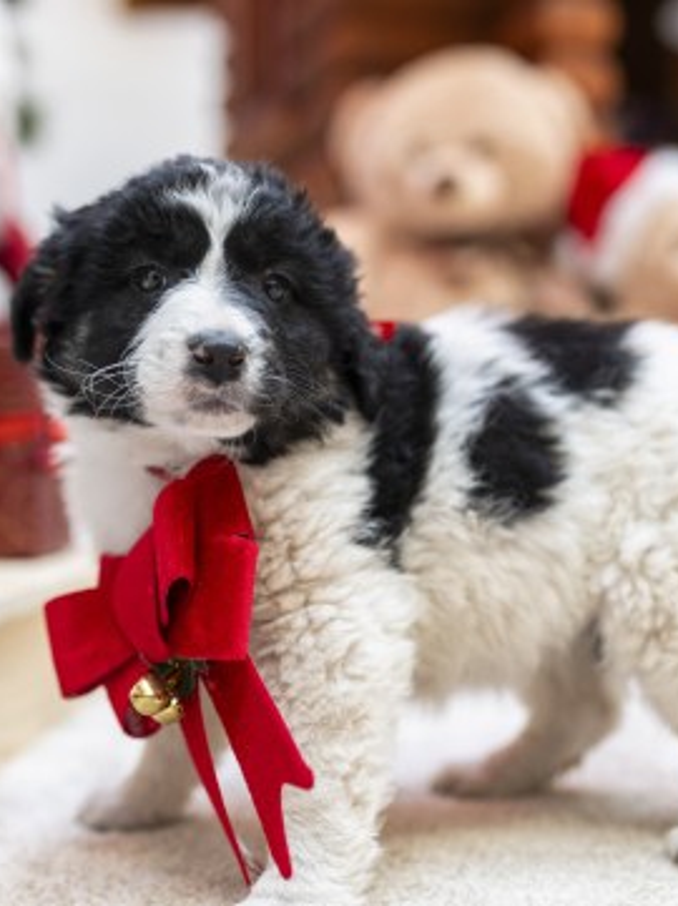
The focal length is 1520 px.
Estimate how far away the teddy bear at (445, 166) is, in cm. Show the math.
Opposite edges: (460, 46), (460, 305)
Physical size ≈ 23.2 cm
Apparent size = 305 - 46 = 259 px
Distance from the camera = focal length * physical size / apparent size = 1520 * 23.2 / 259 = 136.2 cm
